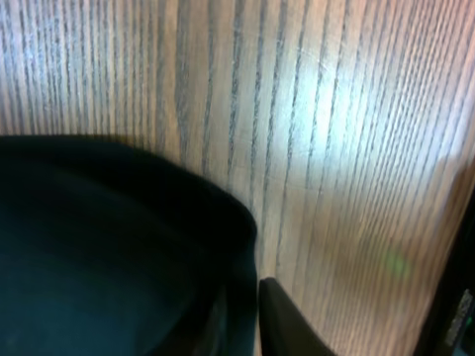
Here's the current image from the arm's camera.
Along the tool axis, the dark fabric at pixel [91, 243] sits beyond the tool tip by 0.04 meters.
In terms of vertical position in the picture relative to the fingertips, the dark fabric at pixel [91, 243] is further up.
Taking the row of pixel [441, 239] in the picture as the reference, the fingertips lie below it.
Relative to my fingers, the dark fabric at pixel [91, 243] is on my left.
